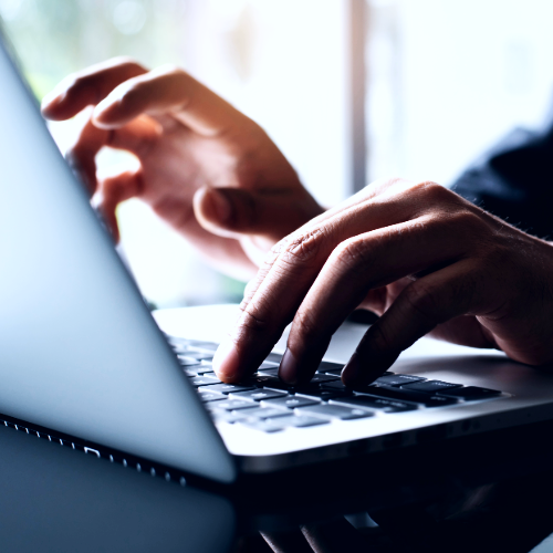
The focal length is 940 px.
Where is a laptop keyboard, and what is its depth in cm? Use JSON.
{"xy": [313, 396], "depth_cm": 40.0}
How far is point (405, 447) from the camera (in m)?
0.352
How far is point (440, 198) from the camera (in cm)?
47.4
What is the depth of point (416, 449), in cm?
35.6
